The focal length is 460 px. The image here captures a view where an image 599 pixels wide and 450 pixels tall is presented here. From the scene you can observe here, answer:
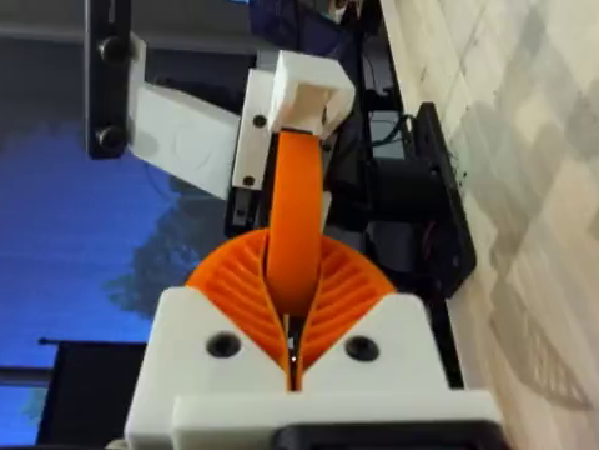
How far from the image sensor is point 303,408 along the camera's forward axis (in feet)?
0.30

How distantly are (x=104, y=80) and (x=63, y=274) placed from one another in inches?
78.40

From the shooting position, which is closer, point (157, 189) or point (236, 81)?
point (157, 189)

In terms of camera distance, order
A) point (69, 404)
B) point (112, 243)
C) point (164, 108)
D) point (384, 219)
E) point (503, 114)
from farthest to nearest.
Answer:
point (112, 243)
point (69, 404)
point (384, 219)
point (503, 114)
point (164, 108)

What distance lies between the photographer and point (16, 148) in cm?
224.7

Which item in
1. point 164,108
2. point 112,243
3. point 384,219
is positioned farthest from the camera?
point 112,243

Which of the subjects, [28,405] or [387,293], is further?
[28,405]

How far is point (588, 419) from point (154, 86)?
1.053 feet

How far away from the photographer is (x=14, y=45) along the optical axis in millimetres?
2508

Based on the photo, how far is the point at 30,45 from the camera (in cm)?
251.8

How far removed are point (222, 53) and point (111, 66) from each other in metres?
2.48

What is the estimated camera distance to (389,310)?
0.417ft

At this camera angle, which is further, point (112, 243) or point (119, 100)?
point (112, 243)

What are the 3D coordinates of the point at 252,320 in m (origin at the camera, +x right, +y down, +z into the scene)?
(-0.013, 0.026, 0.122)

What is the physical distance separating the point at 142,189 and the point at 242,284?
88.13 inches

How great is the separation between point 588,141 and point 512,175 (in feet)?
0.24

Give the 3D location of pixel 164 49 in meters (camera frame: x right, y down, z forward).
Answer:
(-0.776, -1.006, 2.565)

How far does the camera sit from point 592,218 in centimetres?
25.2

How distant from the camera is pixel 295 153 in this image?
15.6 centimetres

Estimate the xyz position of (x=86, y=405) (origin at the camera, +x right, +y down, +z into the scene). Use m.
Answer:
(-0.671, 0.569, 1.416)

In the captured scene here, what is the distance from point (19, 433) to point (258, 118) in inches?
81.07

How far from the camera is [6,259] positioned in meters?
2.02

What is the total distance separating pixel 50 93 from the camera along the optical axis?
2401mm
